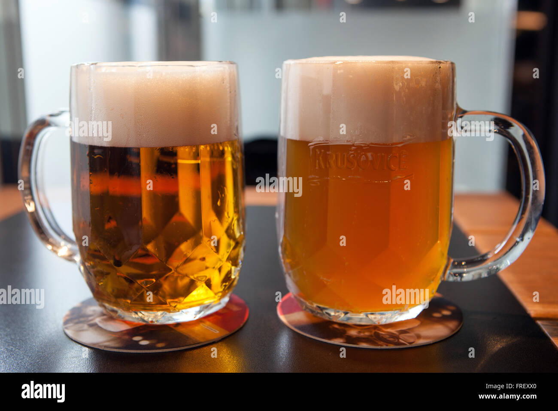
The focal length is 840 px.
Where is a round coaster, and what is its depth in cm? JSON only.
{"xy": [150, 336], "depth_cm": 48.7}
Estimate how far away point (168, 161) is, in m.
0.47
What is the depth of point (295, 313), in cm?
52.2
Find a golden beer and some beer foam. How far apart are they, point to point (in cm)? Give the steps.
Golden beer: at (157, 187), depth ≈ 47.1 cm
Beer foam: at (367, 98), depth ≈ 46.3 cm
Gap across the image ≈ 12.6 cm
Depth gap = 47.1 - 46.3 = 0.8 cm
Distance = sqrt(gap across the image^2 + depth gap^2) = sqrt(12.6^2 + 0.8^2) = 12.6 cm
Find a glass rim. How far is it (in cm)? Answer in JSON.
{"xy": [365, 60], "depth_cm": 46.3}
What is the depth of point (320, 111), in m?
0.47
